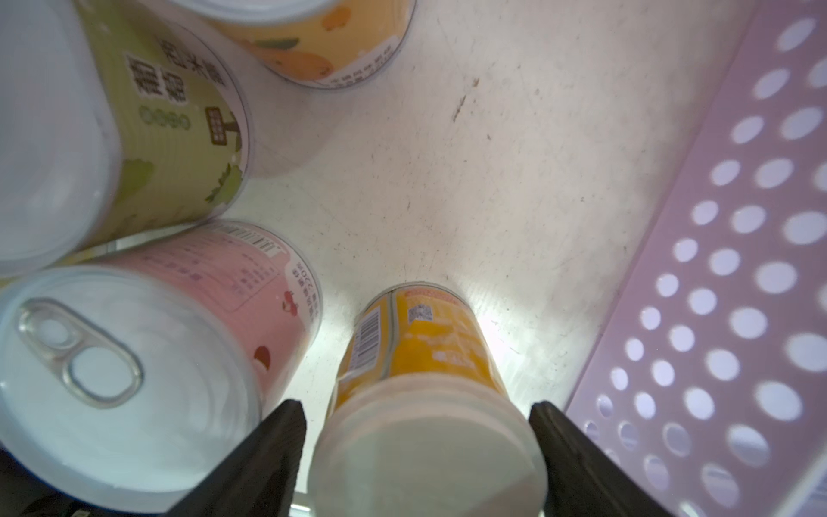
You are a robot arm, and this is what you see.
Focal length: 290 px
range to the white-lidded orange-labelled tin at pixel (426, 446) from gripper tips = 2.7 cm
